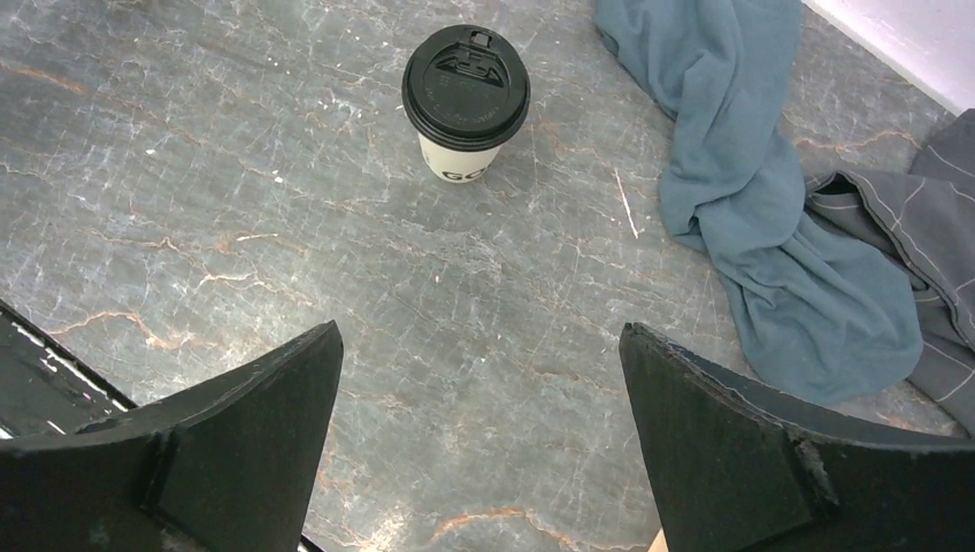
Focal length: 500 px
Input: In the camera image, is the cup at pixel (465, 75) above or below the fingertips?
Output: above
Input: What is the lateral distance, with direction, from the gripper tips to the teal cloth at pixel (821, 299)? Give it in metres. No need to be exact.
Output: 0.28 right
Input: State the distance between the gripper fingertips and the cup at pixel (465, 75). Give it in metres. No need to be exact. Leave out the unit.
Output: 0.25
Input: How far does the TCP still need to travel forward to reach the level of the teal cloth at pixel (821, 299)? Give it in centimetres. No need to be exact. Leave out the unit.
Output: 17
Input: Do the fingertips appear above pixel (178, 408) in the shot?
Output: yes
